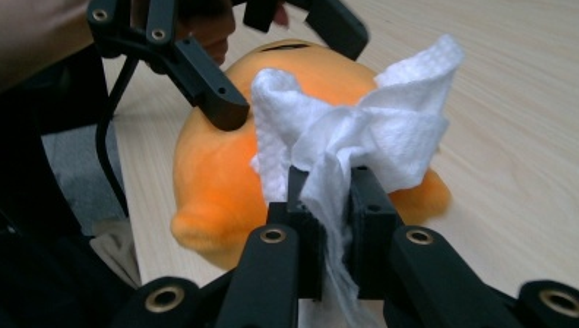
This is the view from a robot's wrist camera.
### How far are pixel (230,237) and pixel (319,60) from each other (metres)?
Just about 0.089 m.

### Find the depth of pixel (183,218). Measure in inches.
Roughly 4.0 in from the viewpoint.

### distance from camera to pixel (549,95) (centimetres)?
The camera is 25.7 cm from pixel (549,95).

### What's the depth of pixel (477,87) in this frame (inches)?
The depth is 11.0 in.

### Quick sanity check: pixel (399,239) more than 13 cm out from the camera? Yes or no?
no

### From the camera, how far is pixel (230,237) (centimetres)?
About 10.9 cm.

